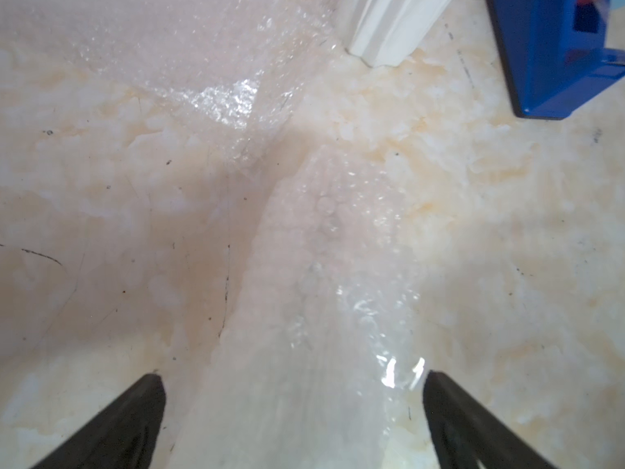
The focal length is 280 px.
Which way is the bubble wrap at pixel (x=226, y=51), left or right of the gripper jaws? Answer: Pretty sure it's left.
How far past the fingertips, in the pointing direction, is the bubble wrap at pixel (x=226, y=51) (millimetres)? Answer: Still 184 mm.
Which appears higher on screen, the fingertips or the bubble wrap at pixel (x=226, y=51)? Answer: The bubble wrap at pixel (x=226, y=51) is higher in the picture.
